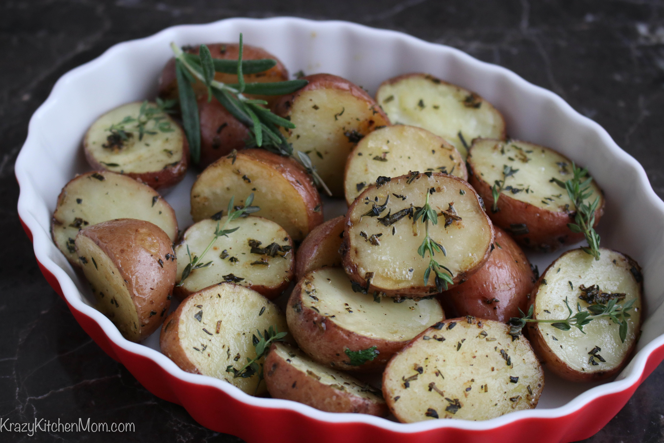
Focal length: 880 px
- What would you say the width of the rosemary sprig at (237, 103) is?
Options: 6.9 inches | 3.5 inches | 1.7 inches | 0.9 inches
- 1.7 inches
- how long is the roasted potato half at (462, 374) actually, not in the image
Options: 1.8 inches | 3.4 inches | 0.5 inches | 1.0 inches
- 1.8 inches
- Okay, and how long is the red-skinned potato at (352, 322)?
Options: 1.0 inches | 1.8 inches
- 1.8 inches
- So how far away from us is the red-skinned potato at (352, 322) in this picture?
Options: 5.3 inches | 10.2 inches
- 10.2 inches
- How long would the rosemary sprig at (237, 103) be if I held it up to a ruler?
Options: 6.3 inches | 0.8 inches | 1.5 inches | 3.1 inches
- 3.1 inches
